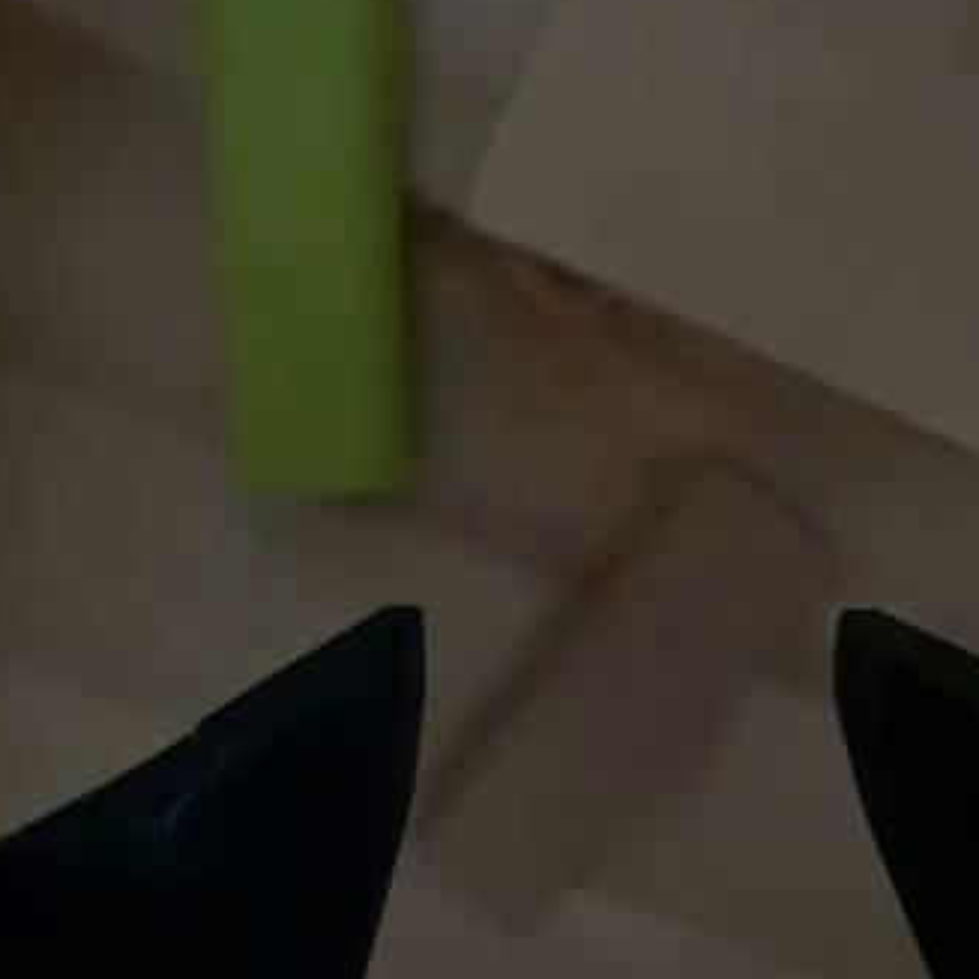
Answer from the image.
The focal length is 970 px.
What would it take, sideways and vertically, for the arm to point at the yellow-green block at 306,217? -> 0.04 m left, then 0.04 m up.
does the tan block at 648,618 fall within 0.07 m of gripper tips
Reply YES or NO. -> YES.
Along the approach vector, what's the offset from the TCP to the yellow-green block at 306,217? -> About 0.03 m.
